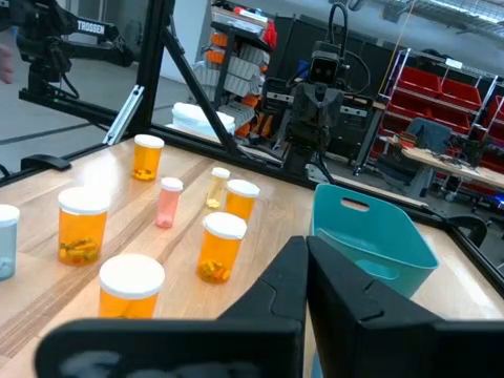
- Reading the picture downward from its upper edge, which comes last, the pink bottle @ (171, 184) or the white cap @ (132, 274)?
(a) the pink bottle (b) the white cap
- (b)
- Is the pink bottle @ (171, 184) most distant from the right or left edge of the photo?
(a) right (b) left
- (a)
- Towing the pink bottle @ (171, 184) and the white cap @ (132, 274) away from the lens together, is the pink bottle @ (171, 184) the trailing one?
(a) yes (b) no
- (b)
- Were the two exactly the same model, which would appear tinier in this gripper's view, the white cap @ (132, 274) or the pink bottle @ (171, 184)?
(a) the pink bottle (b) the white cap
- (a)
